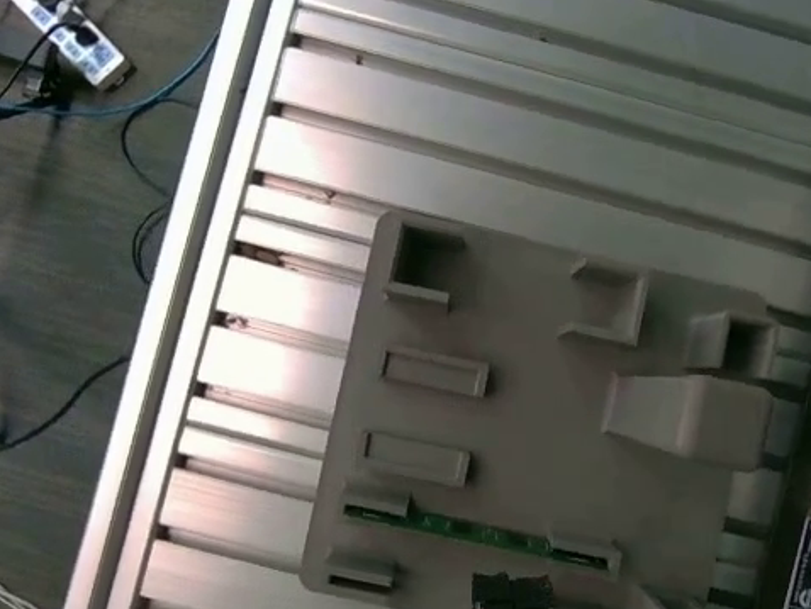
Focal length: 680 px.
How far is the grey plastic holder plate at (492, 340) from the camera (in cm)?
36.6
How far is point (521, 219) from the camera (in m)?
0.368
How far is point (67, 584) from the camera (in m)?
1.166
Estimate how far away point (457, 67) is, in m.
0.371
